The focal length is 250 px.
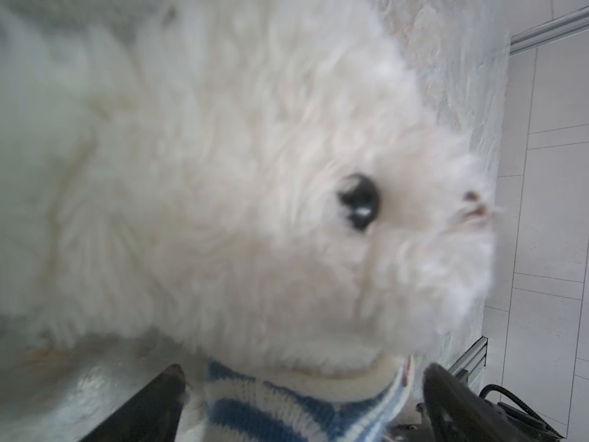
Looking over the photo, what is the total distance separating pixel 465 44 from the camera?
0.402 m

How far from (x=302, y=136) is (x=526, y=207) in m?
0.803

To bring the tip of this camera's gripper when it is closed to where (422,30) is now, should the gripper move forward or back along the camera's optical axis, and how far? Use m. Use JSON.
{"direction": "forward", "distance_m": 0.210}

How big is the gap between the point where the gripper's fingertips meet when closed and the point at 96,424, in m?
0.099

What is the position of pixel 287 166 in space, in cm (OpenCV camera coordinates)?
(-0.2, -1.4, 7.0)

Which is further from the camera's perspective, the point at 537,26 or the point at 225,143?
the point at 537,26

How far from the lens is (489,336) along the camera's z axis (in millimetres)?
644

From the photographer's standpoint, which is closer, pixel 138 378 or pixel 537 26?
pixel 138 378

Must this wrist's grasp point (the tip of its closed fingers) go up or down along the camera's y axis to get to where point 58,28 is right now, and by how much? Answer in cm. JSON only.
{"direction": "up", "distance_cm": 12.2}

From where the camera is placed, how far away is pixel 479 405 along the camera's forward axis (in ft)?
0.206

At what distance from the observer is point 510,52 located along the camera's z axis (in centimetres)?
64.5

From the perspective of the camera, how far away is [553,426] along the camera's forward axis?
53.8 centimetres

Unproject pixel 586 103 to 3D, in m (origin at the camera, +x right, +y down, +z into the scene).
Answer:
(0.665, -0.248, 0.554)

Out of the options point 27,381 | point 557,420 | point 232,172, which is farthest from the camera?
point 557,420

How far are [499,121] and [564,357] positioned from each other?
1.775ft

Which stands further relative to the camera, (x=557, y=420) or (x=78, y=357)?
(x=557, y=420)

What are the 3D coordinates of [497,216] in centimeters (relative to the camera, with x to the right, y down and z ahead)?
(55.5, -0.9, 65.1)

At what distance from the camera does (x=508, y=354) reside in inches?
24.11

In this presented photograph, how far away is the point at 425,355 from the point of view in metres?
0.364

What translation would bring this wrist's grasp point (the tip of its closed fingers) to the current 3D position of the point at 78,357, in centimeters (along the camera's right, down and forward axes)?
(-9.5, -0.2, 1.5)

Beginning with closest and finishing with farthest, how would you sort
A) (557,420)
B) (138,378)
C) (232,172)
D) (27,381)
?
(232,172), (27,381), (138,378), (557,420)

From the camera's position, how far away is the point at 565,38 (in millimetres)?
589

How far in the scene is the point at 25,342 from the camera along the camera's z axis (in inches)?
3.76

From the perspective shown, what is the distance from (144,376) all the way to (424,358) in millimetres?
387

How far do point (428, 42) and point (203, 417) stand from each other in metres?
0.420

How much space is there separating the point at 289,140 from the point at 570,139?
83.2 centimetres

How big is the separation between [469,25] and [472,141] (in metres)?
0.171
